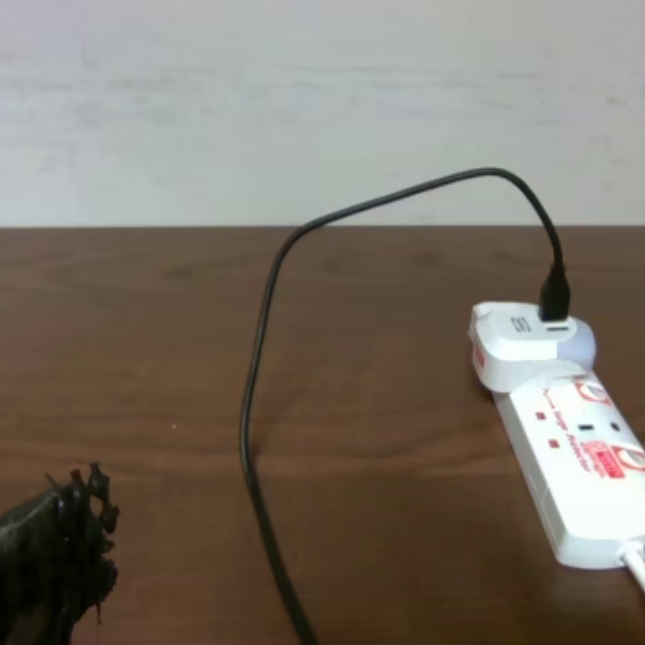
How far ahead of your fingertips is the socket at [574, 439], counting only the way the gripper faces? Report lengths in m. Approximately 0.19 m.
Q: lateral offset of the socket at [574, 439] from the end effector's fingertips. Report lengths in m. 0.11 m to the right.
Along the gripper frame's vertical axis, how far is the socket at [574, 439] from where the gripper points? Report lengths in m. 0.12 m down.
